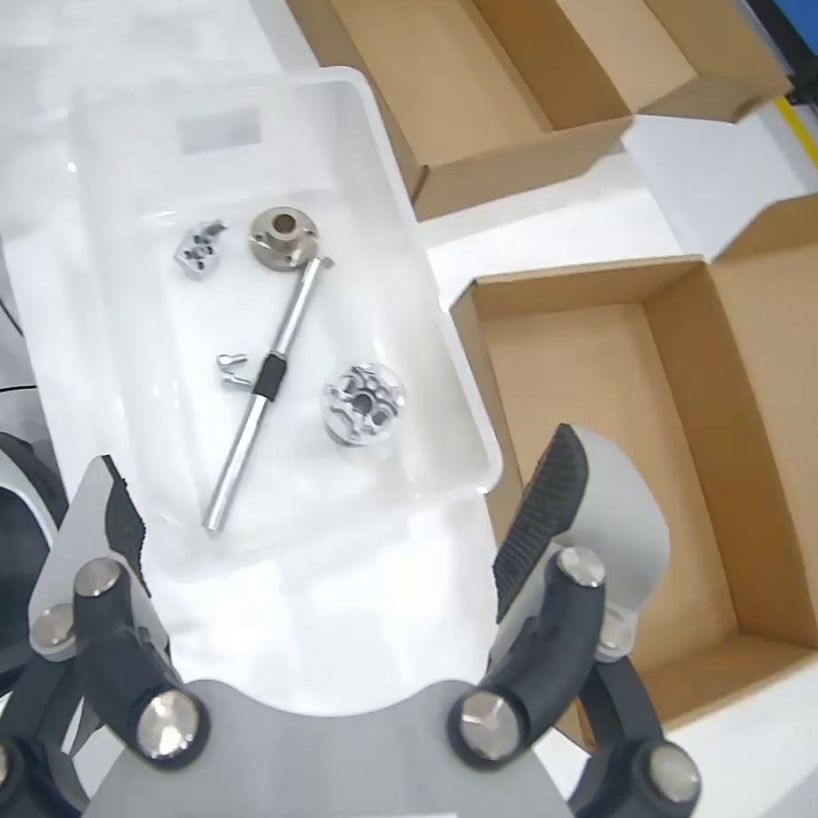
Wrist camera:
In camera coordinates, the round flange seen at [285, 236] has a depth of 34 cm.
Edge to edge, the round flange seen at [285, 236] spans 6 cm.
